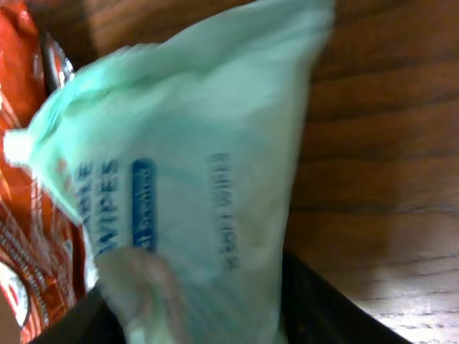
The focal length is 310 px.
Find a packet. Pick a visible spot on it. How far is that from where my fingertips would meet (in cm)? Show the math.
Where the fingertips would meet: pixel (199, 284), depth ≈ 9.5 cm
Packet: pixel (157, 146), depth ≈ 6.8 cm
Ahead = object depth − fingertip depth = 6.8 − 9.5 = -2.7 cm
Right of the fingertips ≈ -0.9 cm
Down from the fingertips ≈ -4.0 cm
Straight-line distance = √(ahead² + right² + down²) = √((-2.7)² + (-0.9)² + (-4.0)²) = 4.9 cm
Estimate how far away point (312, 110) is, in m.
0.083
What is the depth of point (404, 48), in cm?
7.2
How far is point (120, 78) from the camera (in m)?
0.073
